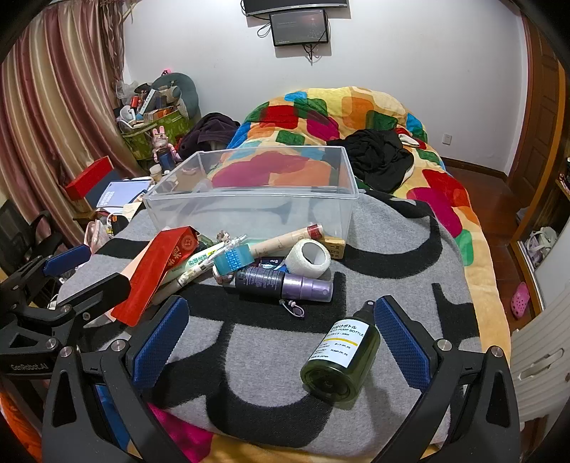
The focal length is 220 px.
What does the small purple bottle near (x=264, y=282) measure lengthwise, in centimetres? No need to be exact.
Roughly 9cm
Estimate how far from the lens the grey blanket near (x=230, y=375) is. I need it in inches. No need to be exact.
Roughly 6in
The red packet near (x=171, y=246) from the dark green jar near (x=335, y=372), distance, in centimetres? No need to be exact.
Roughly 19cm
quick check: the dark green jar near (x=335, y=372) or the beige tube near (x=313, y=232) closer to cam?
The dark green jar
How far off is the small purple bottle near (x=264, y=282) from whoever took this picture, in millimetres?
Roughly 191mm
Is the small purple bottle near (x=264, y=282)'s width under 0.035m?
Yep
